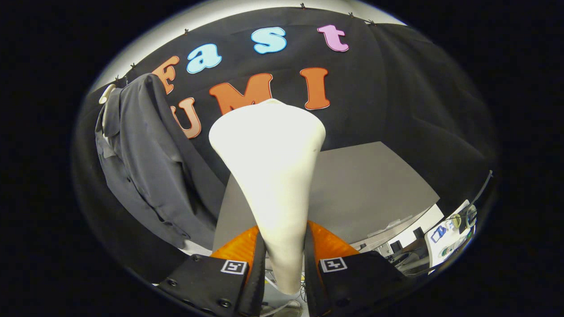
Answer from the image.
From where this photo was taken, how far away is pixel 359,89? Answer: 0.814 meters
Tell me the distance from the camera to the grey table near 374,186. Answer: 0.300 meters
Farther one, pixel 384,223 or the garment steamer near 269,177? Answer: pixel 384,223
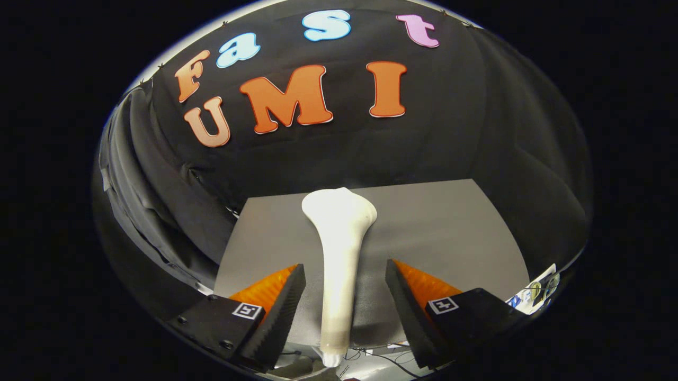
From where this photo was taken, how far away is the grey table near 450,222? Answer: 0.256 meters
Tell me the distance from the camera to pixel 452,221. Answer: 0.256 meters
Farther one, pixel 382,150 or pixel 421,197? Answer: pixel 382,150
